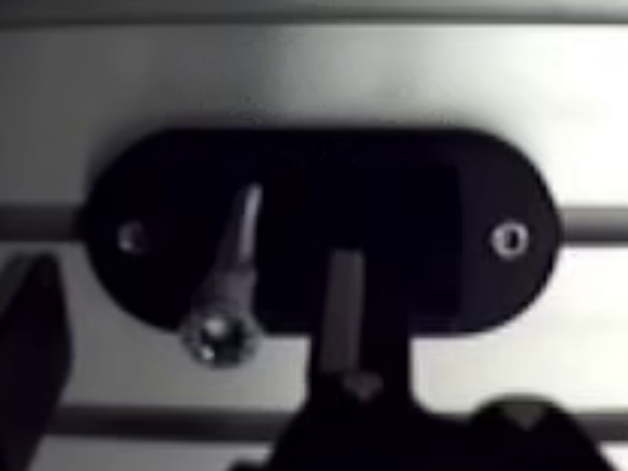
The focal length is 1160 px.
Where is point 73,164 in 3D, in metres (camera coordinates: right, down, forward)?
(-0.055, -0.016, 0.260)

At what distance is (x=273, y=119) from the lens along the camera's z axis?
0.831 feet

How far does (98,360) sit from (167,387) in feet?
0.058

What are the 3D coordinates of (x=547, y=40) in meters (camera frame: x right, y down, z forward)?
(0.050, -0.042, 0.244)

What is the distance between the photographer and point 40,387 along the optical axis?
0.541ft

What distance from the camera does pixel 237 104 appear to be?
253 mm

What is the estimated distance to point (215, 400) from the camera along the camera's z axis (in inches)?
10.72

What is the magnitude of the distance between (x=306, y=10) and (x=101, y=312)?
0.278ft

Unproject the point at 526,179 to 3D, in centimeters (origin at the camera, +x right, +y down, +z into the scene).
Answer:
(4.5, -1.2, 24.1)

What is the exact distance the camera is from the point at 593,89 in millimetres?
246

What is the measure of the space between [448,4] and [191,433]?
11.9 cm

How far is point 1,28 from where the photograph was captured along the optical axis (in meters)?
0.254

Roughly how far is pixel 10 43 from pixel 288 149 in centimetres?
6.8

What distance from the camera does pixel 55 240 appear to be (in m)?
0.269

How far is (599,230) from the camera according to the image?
0.260 metres

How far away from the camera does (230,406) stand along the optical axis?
0.894ft

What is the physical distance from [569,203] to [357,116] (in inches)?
2.00
